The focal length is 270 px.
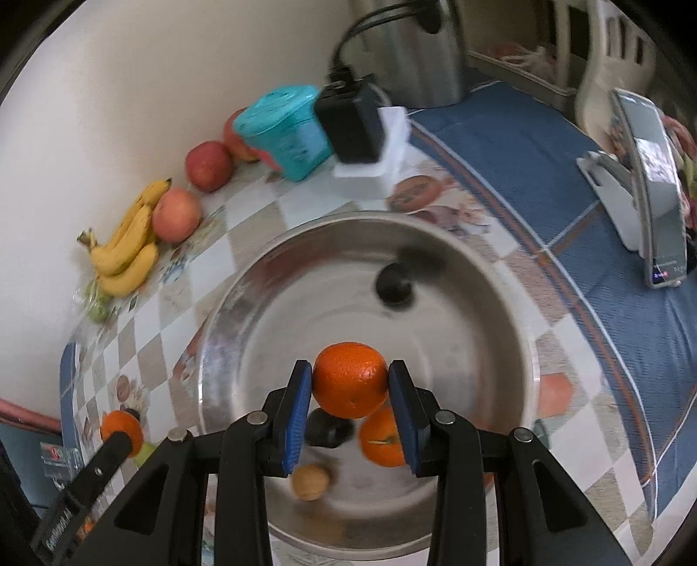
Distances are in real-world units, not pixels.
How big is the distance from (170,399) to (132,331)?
14.2 cm

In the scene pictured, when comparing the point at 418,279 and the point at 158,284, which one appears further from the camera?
the point at 158,284

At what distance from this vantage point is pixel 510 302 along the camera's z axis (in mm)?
127

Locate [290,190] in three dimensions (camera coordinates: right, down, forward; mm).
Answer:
(-60, -116, 264)

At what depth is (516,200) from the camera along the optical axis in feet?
0.58

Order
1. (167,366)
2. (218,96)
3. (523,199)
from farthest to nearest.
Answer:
(218,96)
(167,366)
(523,199)

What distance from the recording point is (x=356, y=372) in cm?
11.6

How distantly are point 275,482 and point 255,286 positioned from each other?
15.3 centimetres

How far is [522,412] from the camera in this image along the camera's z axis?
0.347 feet

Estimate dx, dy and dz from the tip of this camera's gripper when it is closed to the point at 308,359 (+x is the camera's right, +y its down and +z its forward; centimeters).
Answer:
(-2.9, 0.8, 6.2)

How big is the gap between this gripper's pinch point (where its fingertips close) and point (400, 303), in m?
0.07

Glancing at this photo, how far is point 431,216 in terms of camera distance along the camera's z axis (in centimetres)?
19.9

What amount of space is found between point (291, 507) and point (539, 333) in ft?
0.68

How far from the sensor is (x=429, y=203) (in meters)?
0.20

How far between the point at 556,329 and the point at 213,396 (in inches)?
10.07

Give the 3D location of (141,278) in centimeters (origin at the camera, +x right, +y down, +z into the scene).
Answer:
(-30.1, -3.0, 30.5)

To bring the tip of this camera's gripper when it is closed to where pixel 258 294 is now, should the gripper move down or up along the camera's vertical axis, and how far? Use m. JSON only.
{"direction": "up", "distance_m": 0.040}

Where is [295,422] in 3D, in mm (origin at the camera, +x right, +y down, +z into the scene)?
(-17, 40, 79)

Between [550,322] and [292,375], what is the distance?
6.43 inches

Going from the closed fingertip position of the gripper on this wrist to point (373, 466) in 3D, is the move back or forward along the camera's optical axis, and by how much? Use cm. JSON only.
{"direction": "forward", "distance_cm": 2.0}

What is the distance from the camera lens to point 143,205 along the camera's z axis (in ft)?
0.95

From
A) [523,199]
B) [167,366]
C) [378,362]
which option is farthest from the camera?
[167,366]

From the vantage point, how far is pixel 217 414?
177 mm

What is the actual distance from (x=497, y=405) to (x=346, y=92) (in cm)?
22.4

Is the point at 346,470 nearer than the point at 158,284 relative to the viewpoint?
Yes

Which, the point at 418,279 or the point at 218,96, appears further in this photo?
the point at 218,96

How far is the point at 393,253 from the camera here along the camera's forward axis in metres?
0.18
